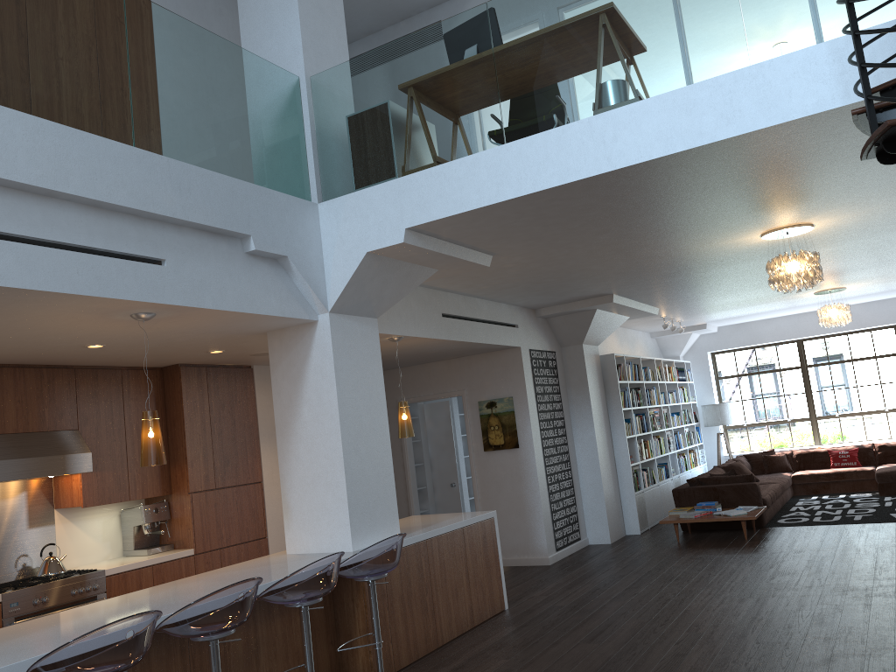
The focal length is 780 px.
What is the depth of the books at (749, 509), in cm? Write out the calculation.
Edge pixels: (736, 508), (765, 508)
Real size ≈ 35.5 cm
Apparent size = 765 − 736 = 29 px
Depth = focal length × real size ÷ apparent size = 780 × 35.5 ÷ 29 = 954.8 cm
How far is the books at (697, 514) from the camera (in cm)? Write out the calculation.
Edge pixels: (678, 515), (712, 513)
Real size ≈ 40.4 cm
Apparent size = √((712 − 678)² + (515 − 513)²) = 34 px
Depth = focal length × real size ÷ apparent size = 780 × 40.4 ÷ 34 = 926.8 cm
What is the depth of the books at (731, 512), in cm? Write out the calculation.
Edge pixels: (714, 515), (748, 510)
Real size ≈ 40.6 cm
Apparent size = √((748 − 714)² + (515 − 510)²) = 34 px
Depth = focal length × real size ÷ apparent size = 780 × 40.6 ÷ 34 = 931.4 cm
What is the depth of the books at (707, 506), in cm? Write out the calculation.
Edge pixels: (695, 505), (721, 507)
Real size ≈ 32.6 cm
Apparent size = √((721 − 695)² + (507 − 505)²) = 26 px
Depth = focal length × real size ÷ apparent size = 780 × 32.6 ÷ 26 = 978.0 cm
